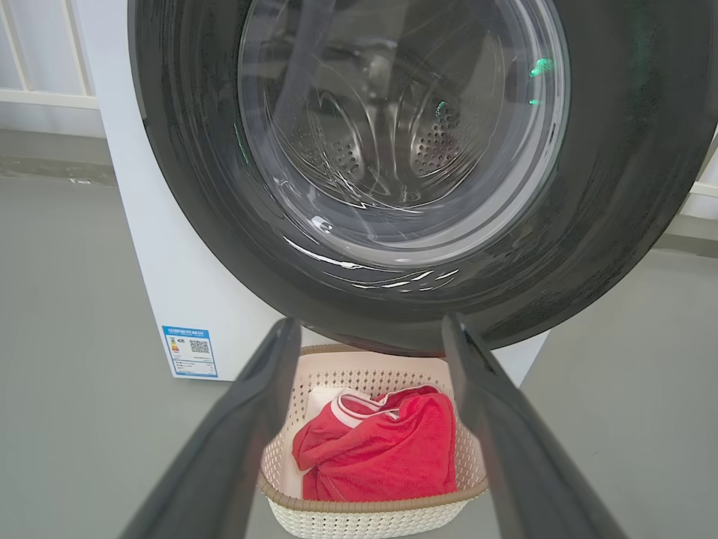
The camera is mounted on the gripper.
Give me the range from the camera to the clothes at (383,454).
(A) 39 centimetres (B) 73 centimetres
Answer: (A) 39 centimetres
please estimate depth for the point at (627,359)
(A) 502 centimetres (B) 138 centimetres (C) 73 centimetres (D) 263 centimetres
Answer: (C) 73 centimetres
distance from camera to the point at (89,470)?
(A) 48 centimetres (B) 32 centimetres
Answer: (A) 48 centimetres
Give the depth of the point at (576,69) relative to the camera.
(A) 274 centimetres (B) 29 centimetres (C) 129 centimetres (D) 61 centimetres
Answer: (B) 29 centimetres
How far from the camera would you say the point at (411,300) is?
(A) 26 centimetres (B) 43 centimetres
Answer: (B) 43 centimetres
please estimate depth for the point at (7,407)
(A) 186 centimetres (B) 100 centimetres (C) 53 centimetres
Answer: (C) 53 centimetres
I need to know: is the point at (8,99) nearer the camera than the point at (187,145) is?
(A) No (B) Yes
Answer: (A) No
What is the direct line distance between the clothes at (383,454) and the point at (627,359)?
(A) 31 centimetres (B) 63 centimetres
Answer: (B) 63 centimetres
